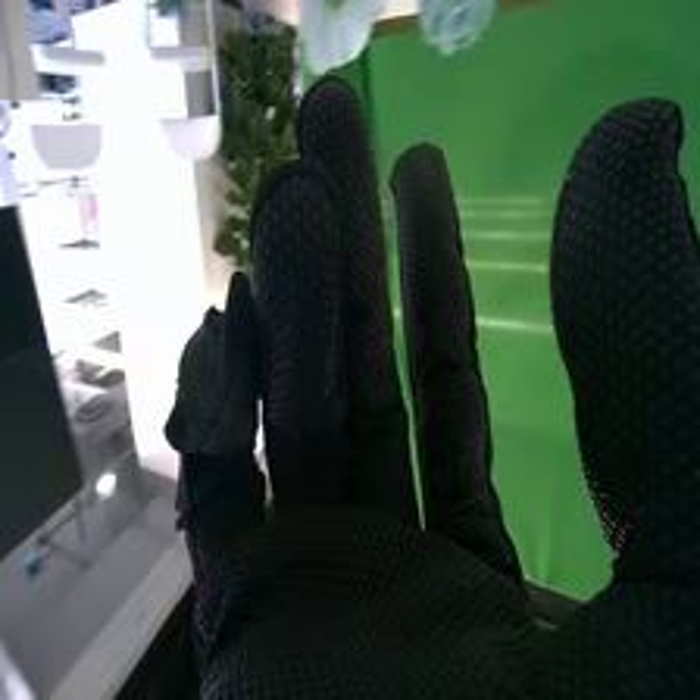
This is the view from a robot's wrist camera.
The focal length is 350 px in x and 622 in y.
Roughly how much farther back than pixel 560,526 is pixel 223,254 (m)? Answer in JSON. -> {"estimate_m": 1.49}
Measure the straight-line distance from pixel 285,120 to pixel 182,42. Measure in m. Answer in JSON. -> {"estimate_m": 0.69}
Report the depth value at pixel 285,120. Measure in m. Answer in JSON. -> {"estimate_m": 2.53}
Looking at this photo, what's the depth of pixel 376,54 (m)? Answer in JSON. -> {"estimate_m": 1.19}
Work out how far pixel 182,42 is from the camera's viewpoint. Measure in m. Answer in JSON. -> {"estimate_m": 2.19}
Which is the more faraway one, pixel 157,457 or pixel 1,304? Answer in JSON. -> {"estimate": "pixel 157,457"}
